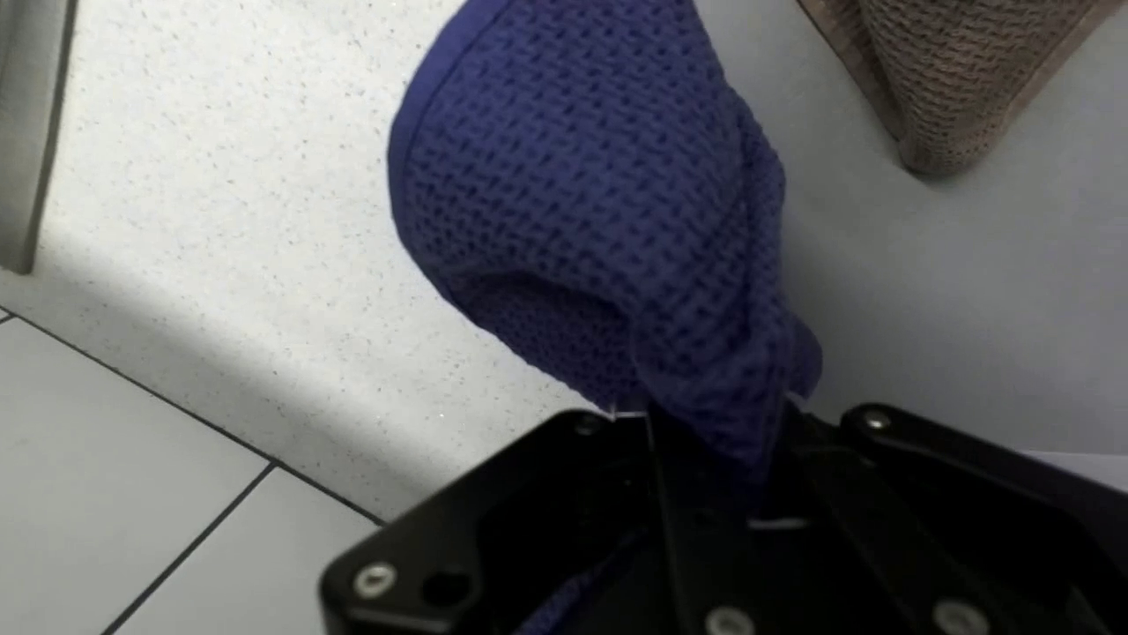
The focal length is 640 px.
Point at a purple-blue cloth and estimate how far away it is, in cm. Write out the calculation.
Pixel: (573, 150)
Opposite edges: (421, 63), (782, 289)
Apparent size = √((782 − 421)² + (289 − 63)²) = 426 px
True size ≈ 7.9 cm
Depth = focal length × true size ÷ apparent size = 640 × 7.9 ÷ 426 = 11.9 cm
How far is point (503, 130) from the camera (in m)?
0.114
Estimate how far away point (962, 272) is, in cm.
30.8
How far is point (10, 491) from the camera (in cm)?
35.0
